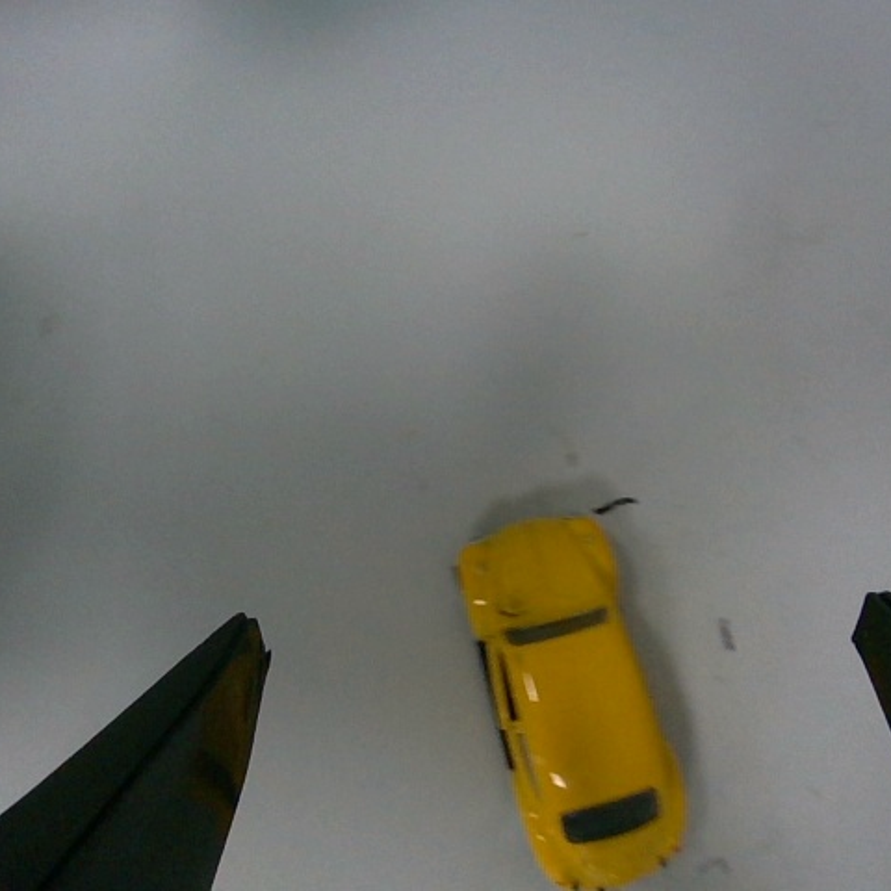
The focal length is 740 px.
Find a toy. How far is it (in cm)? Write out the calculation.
Location: (567, 697)
Endpoints: (499, 726), (646, 680)
Span in pixels = √((646 − 499)² + (726 − 680)²) = 154 px
True span ≈ 4.1 cm
Depth = focal length × true span ÷ span in pixels = 740 × 4.1 ÷ 154 = 19.7 cm
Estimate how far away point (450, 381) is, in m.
0.26
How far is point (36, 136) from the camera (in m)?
0.29
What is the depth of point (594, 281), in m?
0.28
